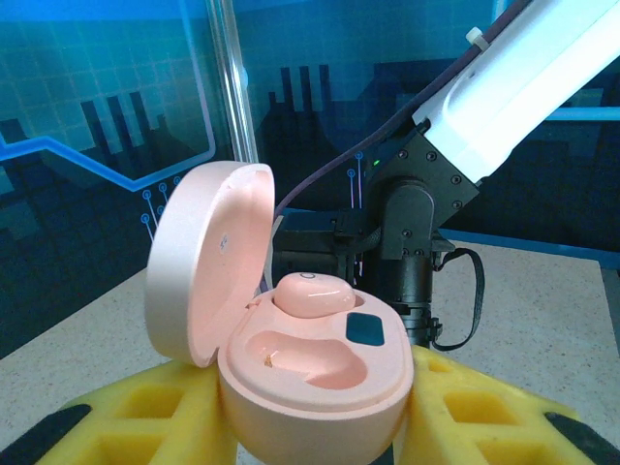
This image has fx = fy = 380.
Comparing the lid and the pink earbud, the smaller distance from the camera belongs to the lid.
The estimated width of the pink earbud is 0.4 inches.
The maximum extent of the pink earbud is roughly 0.8 inches.
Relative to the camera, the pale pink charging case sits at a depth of 2.6 inches.
